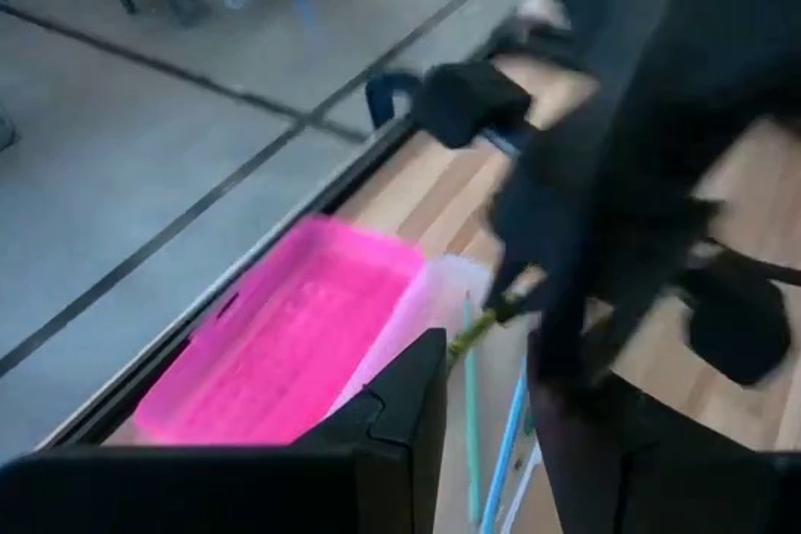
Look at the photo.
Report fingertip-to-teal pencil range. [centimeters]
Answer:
The separation between the fingertips and the teal pencil measures 23.4 centimeters.
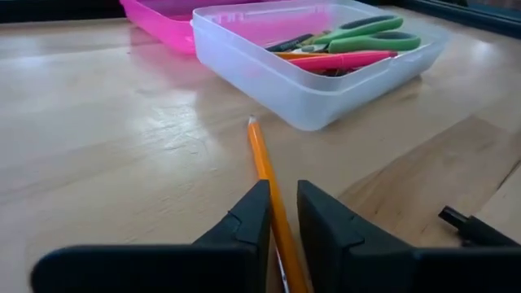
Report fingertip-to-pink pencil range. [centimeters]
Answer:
The separation between the fingertips and the pink pencil measures 16.5 centimeters.
